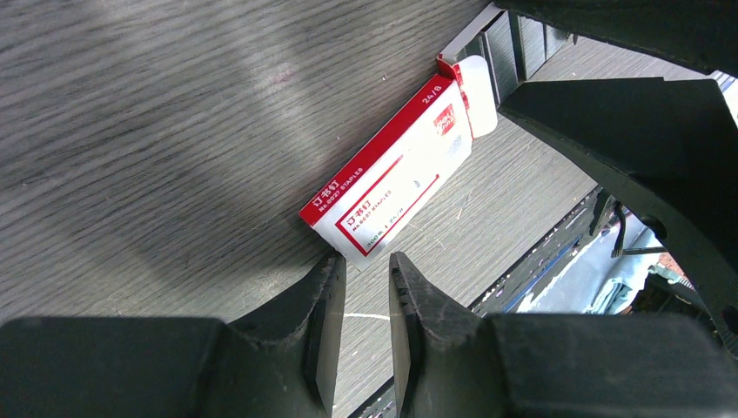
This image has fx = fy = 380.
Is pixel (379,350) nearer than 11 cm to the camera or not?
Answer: No
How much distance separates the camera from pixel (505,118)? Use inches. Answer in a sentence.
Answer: Pixel (505,118) is at a depth of 7.2 in.
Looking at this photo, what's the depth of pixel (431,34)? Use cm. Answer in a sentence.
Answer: Pixel (431,34) sits 12.3 cm from the camera.
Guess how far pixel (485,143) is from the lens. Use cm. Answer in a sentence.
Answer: Looking through the camera, pixel (485,143) is about 18.1 cm away.
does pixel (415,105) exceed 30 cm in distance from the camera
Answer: No
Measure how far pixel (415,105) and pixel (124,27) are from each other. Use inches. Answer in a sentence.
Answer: Going straight from pixel (415,105) to pixel (124,27) covers 3.3 in.
